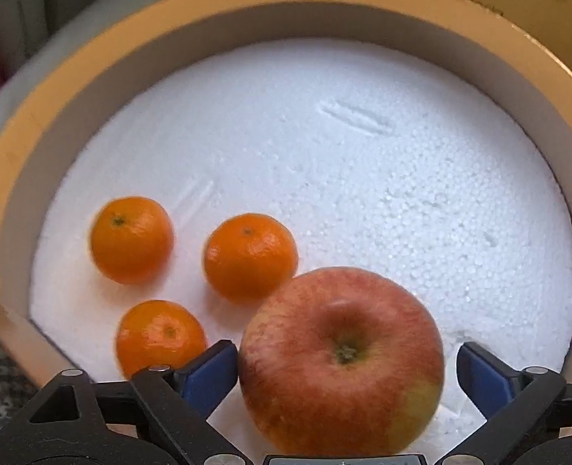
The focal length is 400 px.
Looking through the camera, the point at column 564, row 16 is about 212 mm away.
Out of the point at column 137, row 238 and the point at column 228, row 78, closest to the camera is the point at column 137, row 238.
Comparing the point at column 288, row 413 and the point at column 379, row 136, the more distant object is the point at column 379, row 136.
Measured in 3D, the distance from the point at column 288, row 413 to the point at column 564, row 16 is 308 mm.
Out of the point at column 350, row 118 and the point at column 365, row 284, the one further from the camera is the point at column 350, row 118.
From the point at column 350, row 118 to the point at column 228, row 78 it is 102 mm.
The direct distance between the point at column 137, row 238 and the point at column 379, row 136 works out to 157 mm.
